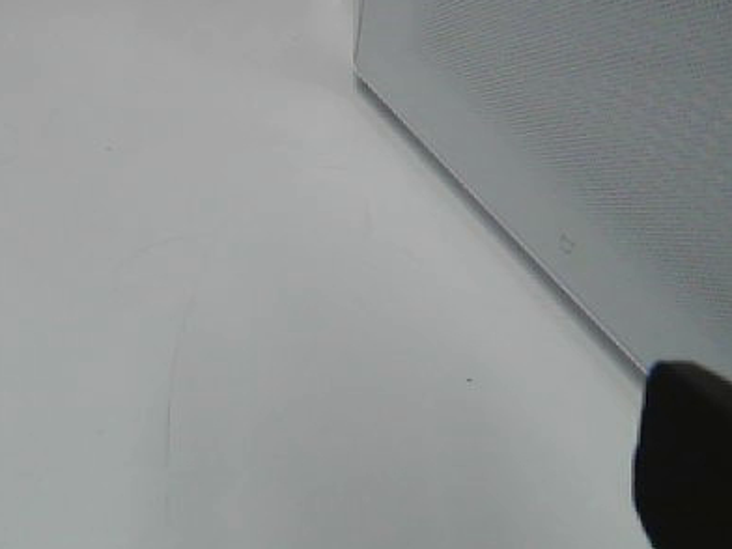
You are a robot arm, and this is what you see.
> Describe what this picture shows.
A plain whitish surface with a few faint scratches fills most of the view, with a grey textured panel at the upper right and a dark shape at the lower right edge.
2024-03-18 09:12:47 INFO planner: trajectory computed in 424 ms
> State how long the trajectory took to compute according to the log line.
The trajectory took 424 ms to compute.
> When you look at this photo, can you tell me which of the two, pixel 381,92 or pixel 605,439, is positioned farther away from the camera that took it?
pixel 381,92
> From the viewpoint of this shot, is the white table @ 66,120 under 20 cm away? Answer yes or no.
no
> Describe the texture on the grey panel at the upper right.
It has a fine, mesh-like pattern of tiny dots inside a smooth border.
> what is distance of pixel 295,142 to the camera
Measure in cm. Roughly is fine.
52
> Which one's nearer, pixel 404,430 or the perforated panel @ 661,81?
perforated panel @ 661,81
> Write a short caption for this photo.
Pale surface beside a grey mesh panel
